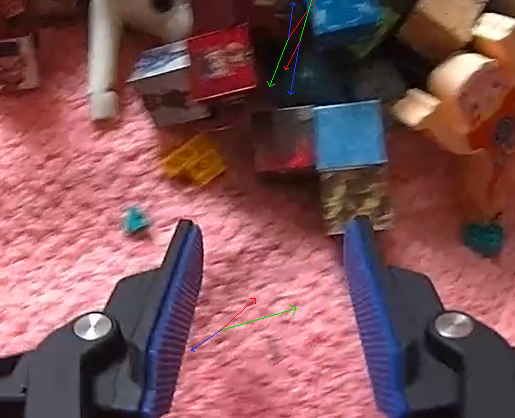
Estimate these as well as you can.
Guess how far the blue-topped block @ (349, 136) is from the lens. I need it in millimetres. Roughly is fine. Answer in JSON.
{"value_mm": 145}
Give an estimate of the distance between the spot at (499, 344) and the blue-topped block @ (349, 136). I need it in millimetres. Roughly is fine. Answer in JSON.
{"value_mm": 86}
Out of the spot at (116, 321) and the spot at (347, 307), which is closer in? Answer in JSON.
{"value": "spot at (116, 321)"}
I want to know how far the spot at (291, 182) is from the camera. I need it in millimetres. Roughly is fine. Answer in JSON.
{"value_mm": 165}
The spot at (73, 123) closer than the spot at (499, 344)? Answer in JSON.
{"value": false}
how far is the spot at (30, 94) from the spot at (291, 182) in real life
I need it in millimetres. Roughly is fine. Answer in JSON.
{"value_mm": 97}
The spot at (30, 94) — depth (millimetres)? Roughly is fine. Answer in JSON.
{"value_mm": 159}
